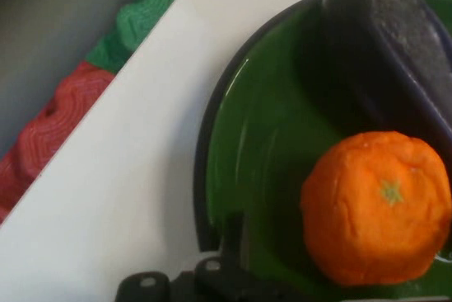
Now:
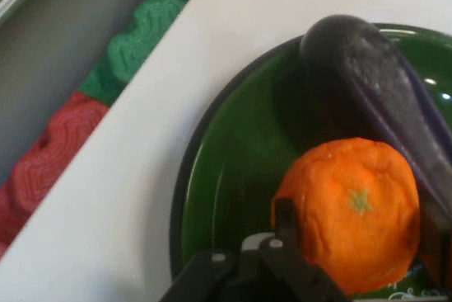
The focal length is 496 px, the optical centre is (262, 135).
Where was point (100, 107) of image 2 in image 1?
[108, 76]
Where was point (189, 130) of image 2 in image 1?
[205, 88]
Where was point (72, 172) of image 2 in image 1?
[84, 126]
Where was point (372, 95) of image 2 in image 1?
[400, 49]
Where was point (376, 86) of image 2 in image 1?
[404, 40]
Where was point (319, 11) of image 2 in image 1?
out of view
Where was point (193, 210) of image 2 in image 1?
[211, 164]
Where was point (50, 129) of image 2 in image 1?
[57, 97]
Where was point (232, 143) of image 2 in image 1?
[251, 100]
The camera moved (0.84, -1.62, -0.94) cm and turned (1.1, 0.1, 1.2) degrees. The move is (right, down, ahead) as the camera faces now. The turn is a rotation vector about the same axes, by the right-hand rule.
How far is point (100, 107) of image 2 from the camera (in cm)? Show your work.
In image 1: (108, 76)
Lens distortion: small
With the camera's turn undone = (108, 76) rotated by (-1.1, -0.1, -1.2) degrees = (106, 89)
Shift in y = 89 - 107 = -18 px
Pixels from centre = 89 - 135 = -46 px
Depth = (focal length · move down - pixels from centre · move ahead) / shift = (496 · (-1.62) - (-46) · (-0.94)) / (-18) = (-803.52 - 43.24) / (-18) = -846.76 / (-18) = 47.0 cm
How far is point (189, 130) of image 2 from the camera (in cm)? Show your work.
In image 1: (205, 88)
Lens distortion: small
With the camera's turn undone = (205, 88) rotated by (-1.1, -0.1, -1.2) degrees = (203, 99)
Shift in y = 99 - 130 = -31 px
Pixels from centre = 99 - 135 = -36 px
Depth = (focal length · move down - pixels from centre · move ahead) / shift = (496 · (-1.62) - (-36) · (-0.94)) / (-31) = (-803.52 - 33.84) / (-31) = -837.36 / (-31) = 27.0 cm
